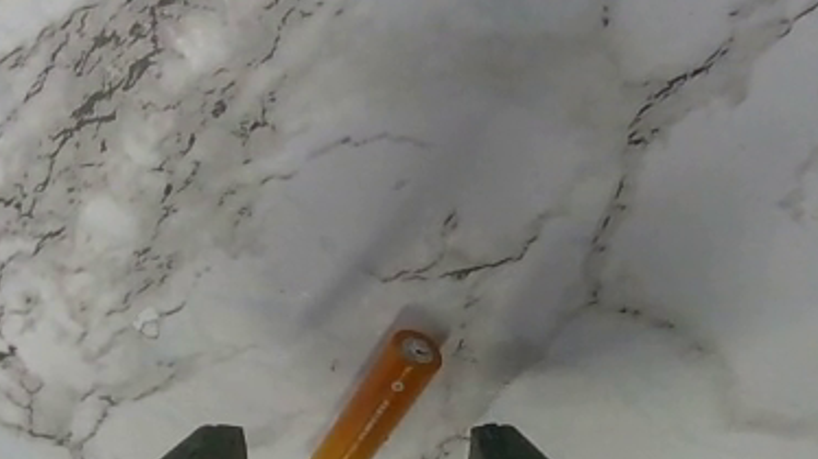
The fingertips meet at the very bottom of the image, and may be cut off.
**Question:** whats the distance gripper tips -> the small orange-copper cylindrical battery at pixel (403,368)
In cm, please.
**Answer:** 1.7 centimetres

